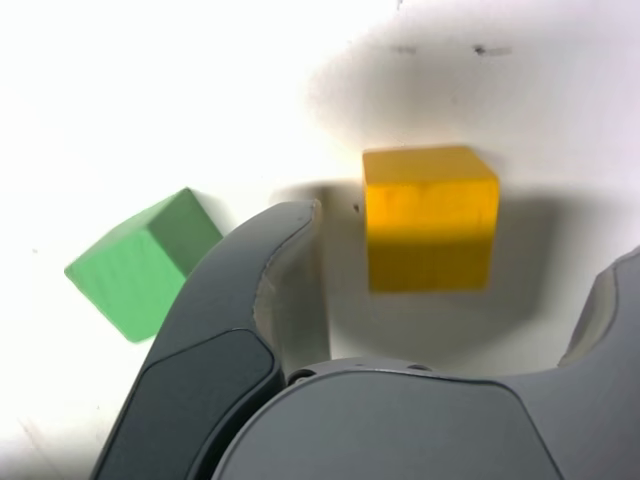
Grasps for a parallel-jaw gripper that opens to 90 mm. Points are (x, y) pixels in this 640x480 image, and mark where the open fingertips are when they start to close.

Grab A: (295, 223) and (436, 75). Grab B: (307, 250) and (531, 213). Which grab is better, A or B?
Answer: B

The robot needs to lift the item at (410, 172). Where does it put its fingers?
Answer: [[365, 279], [476, 111]]

